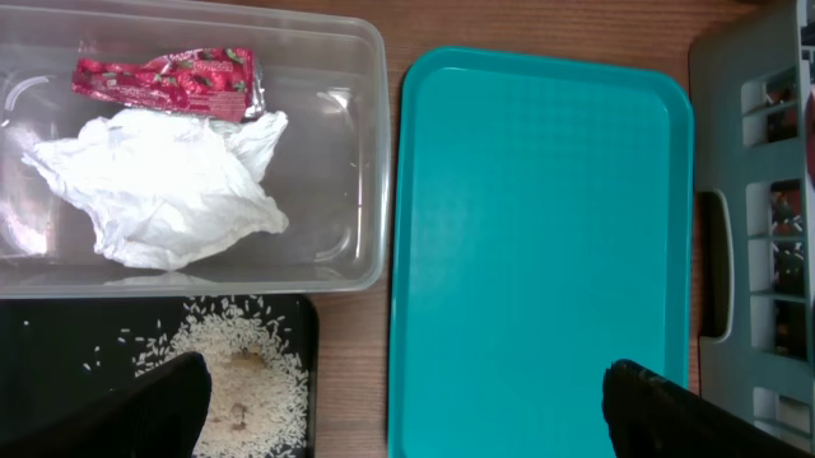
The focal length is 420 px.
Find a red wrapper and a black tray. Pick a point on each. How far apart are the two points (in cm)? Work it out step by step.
Red wrapper: at (196, 82), depth ≈ 32.1 cm
Black tray: at (49, 387), depth ≈ 33.3 cm
Difference across the image ≈ 27.5 cm
Depth difference = 33.3 - 32.1 = 1.2 cm
Straight-line distance = √(difference across the image² + depth difference²) = √(27.5² + 1.2²) = 27.5 cm
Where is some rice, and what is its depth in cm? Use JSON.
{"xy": [259, 402], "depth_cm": 35.6}
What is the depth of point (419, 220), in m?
0.389
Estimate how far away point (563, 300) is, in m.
0.410
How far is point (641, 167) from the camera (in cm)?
42.8
